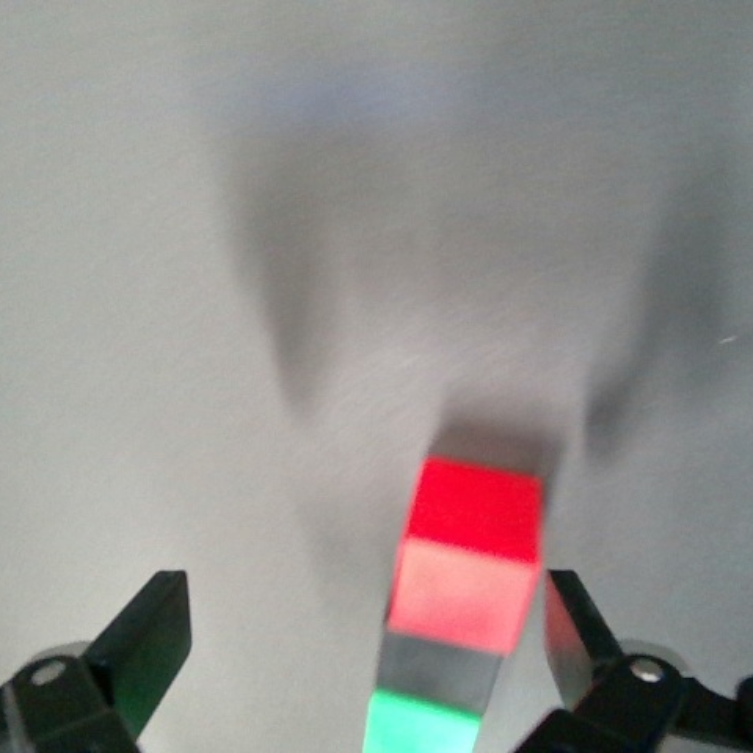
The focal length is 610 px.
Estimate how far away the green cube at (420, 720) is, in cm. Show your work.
True span ≈ 3.3 cm
Edge pixels: (367, 720), (479, 720)
Span in pixels = 479 - 367 = 112 px
Distance = focal length · true span / span in pixels = 610 · 3.3 / 112 = 18.0 cm
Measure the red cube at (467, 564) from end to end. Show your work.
True span ≈ 5.0 cm
Edge pixels: (450, 644), (489, 469)
Span in pixels = √((489 - 450)² + (644 - 469)²) = 179 px
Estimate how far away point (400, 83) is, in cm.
13.7
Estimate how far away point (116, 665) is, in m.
0.115
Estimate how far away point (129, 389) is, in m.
0.193
